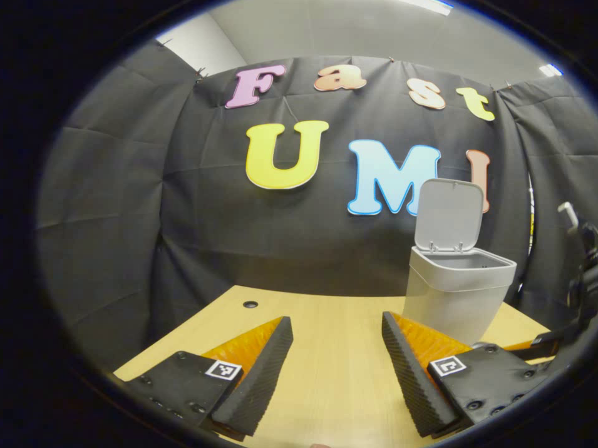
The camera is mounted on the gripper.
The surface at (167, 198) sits 0.895m from the camera.
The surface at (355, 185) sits 0.750m from the camera.
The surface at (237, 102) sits 0.845m from the camera.
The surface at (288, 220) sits 0.792m from the camera.
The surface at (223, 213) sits 0.842m from the camera.
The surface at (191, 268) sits 0.898m from the camera.
